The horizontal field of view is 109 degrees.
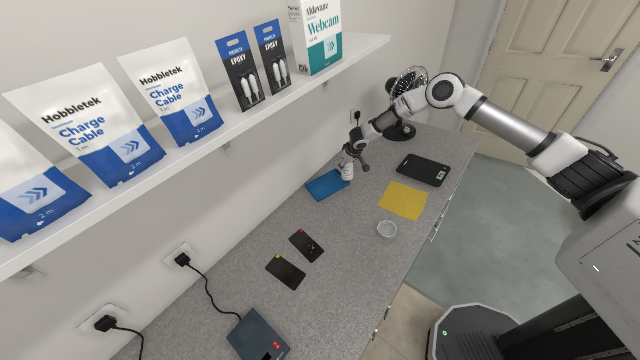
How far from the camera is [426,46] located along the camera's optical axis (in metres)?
1.77

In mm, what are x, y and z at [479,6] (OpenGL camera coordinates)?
(1254, 1364, -1803)

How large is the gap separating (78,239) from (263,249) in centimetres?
55.0

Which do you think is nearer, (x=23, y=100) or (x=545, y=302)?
(x=23, y=100)

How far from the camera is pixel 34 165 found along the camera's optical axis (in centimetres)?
31.9

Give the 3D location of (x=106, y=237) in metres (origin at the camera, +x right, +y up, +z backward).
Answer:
(-0.559, -0.150, -0.600)

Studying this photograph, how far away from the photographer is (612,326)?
47.6 cm

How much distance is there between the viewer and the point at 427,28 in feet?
5.42

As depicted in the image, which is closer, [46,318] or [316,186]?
[46,318]

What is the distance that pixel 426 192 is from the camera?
1.06 metres

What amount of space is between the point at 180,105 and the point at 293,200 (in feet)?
2.48

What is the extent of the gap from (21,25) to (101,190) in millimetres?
303

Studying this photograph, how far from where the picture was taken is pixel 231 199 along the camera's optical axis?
0.87 metres

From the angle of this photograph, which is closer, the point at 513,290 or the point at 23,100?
the point at 23,100

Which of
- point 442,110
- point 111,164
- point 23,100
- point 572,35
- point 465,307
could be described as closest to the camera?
point 23,100

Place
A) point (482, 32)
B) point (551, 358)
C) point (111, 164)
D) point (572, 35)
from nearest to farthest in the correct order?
point (111, 164) < point (551, 358) < point (572, 35) < point (482, 32)

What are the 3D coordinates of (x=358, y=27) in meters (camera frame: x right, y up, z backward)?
(0.177, 0.703, -1.056)

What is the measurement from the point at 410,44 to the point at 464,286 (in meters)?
1.70

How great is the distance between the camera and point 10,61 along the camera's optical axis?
0.39 m

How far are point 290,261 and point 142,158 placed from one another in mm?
642

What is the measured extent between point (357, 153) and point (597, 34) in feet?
6.57

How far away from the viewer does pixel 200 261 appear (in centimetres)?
87.3

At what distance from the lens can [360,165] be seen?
4.093 ft
